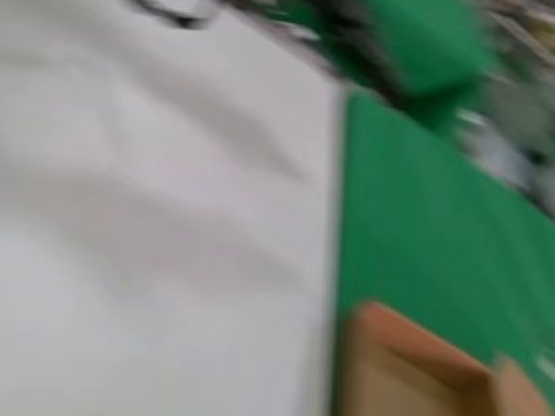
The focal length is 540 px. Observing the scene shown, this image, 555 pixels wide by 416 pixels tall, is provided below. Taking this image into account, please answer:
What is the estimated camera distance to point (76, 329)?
1.293 feet

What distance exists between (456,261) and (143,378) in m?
0.570

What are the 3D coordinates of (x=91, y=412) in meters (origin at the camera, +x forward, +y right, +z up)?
(0.363, -0.133, -0.147)

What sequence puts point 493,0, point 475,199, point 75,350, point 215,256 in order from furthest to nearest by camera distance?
point 493,0
point 475,199
point 215,256
point 75,350

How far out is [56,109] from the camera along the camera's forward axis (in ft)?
1.694

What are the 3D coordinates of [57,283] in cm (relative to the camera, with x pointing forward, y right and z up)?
(40.6, -17.5, -6.0)

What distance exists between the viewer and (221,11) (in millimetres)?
867

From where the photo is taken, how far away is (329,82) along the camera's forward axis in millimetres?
960

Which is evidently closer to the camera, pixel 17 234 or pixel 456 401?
pixel 17 234

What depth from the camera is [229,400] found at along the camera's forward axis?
44.1 centimetres

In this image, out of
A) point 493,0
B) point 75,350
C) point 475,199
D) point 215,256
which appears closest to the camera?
point 75,350

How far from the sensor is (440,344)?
0.598 metres

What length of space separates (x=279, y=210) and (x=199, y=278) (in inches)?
6.88

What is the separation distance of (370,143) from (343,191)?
0.168 meters

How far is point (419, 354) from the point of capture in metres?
0.610

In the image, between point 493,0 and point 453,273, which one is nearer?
point 453,273

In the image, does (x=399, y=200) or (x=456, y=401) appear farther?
(x=399, y=200)

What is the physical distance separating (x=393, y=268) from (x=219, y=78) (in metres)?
0.349

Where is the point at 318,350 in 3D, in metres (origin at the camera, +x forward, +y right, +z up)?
(0.544, 0.042, -0.145)

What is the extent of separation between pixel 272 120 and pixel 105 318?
42.5 cm

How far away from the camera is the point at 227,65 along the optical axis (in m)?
0.775

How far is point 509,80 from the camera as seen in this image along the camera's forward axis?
184.03 inches

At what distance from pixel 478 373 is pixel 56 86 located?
0.557 m
